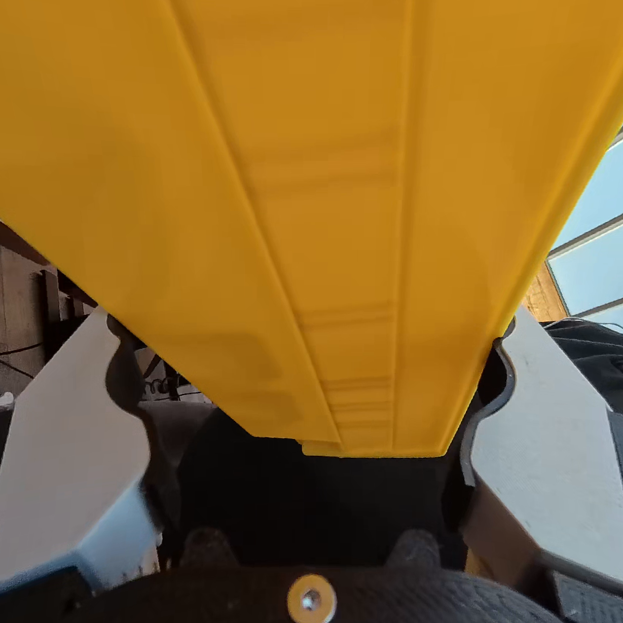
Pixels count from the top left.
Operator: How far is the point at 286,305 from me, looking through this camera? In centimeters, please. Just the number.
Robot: 9.6
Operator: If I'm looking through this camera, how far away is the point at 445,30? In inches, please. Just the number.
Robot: 2.1
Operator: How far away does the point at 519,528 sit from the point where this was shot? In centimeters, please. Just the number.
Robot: 6.1
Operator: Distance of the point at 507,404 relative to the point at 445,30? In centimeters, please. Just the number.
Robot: 6.7
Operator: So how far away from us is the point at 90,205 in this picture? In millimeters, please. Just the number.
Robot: 78
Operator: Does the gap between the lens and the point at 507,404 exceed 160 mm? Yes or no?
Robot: No.
